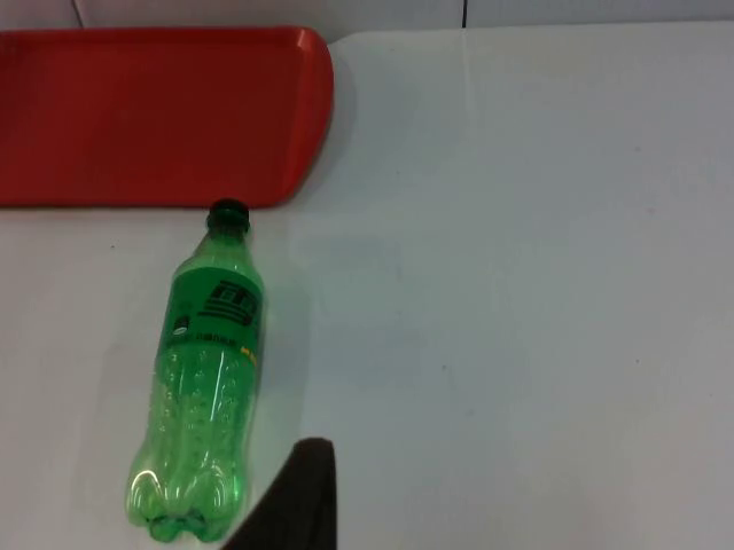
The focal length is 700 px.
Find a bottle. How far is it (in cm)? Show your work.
Pixel: (187, 472)
Opposite edges: (156, 361), (255, 383)
Span in the image = sqrt((255 - 156)^2 + (383 - 361)^2) = 101 px
Actual span ≈ 6.0 cm
Distance = focal length * actual span / span in the image = 700 * 6.0 / 101 = 41.6 cm
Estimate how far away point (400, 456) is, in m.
0.428
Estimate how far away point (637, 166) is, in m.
0.591
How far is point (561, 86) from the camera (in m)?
0.668
